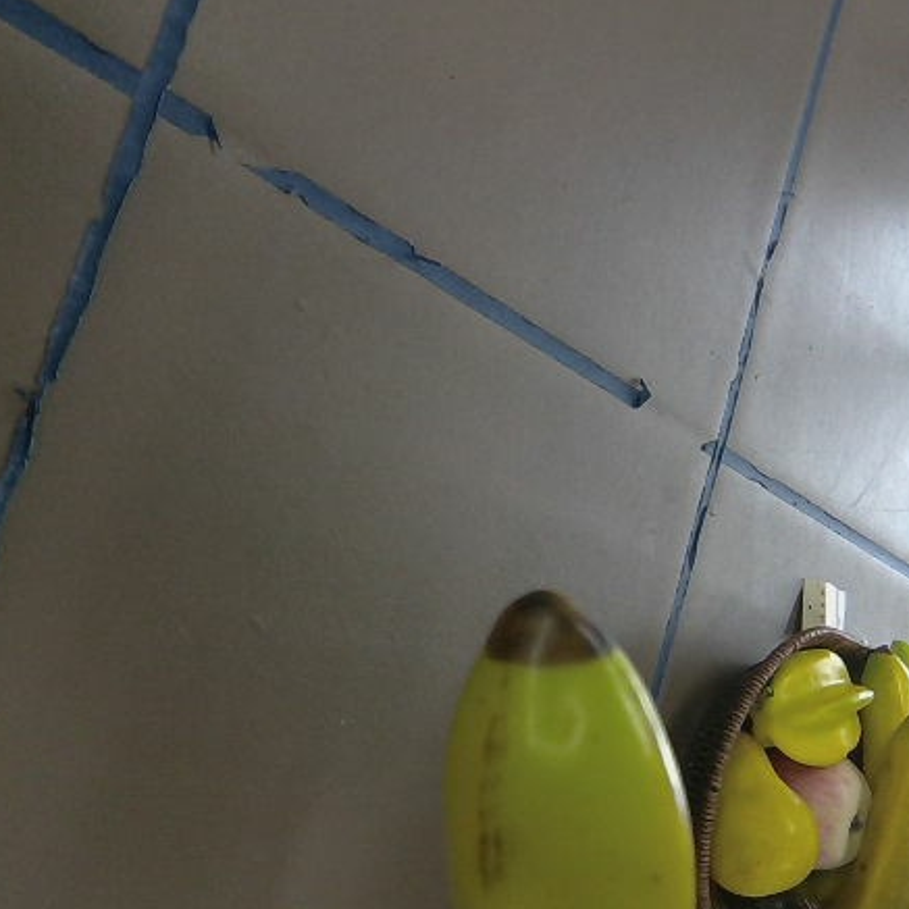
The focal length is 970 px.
From the middle of the image, which direction, right or left, should a sideways sweep go so that it meets the banana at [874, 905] on its way to the border? Format: JSON
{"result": "right"}
Suppose the planner mirrors the frame horizontally. Which side, left or right, holds the banana? Format: JSON
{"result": "left"}
